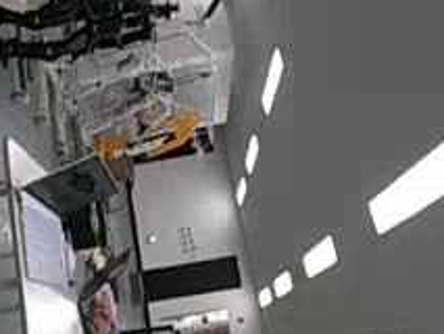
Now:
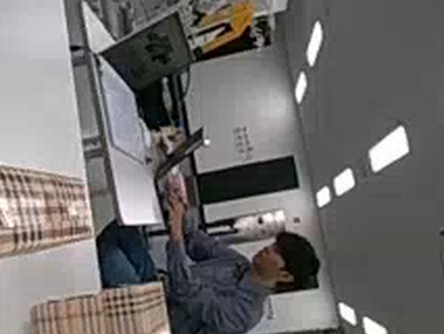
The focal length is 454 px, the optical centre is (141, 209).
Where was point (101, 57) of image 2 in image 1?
[23, 191]
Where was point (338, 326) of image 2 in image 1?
out of view
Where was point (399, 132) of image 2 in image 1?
[327, 242]
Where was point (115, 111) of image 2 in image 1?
[34, 246]
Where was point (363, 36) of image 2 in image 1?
[293, 153]
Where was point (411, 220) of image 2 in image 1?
[344, 327]
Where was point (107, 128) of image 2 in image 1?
[23, 261]
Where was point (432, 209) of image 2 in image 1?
[361, 318]
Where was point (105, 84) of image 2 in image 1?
[25, 219]
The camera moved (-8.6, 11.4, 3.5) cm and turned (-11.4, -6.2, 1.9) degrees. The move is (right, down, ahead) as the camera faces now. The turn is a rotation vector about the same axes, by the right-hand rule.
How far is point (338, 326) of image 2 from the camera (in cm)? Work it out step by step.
In image 1: out of view, so can't triangulate
Depth ≈ 713.3 cm
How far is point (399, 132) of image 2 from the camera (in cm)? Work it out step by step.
In image 1: (327, 242)
Lens distortion: small
With the camera's turn undone = (327, 242) rotated by (11.4, 6.2, -1.9) degrees = (388, 143)
Disparity in x = 388 − 399 = -11 px
Pixels from centre = 388 − 141 = 247 px
Depth = (focal length × move right − pixels from centre × move ahead) / disparity = (454 × (-8.6) − 247 × 3.5) / (-11) = (-3904.4 − 864.5) / (-11) = -4768.9 / (-11) = 433.5 cm
